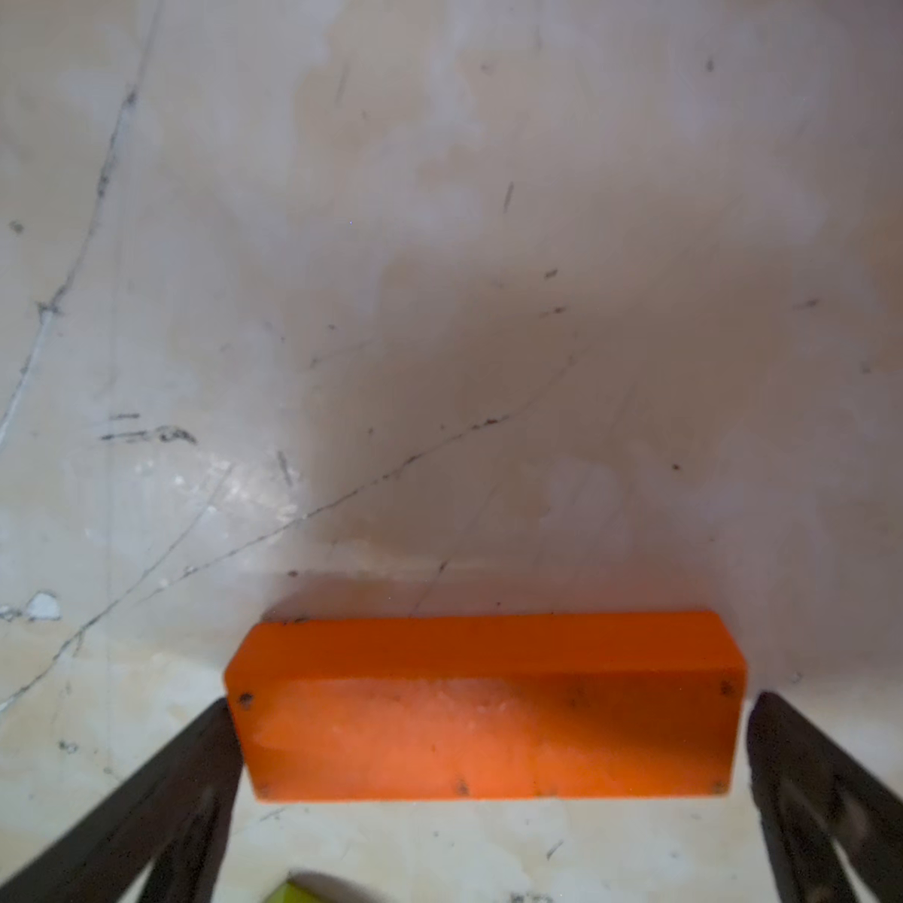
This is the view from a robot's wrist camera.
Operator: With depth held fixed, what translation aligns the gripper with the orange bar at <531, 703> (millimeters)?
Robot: 8mm to the right and 11mm up, roughly.
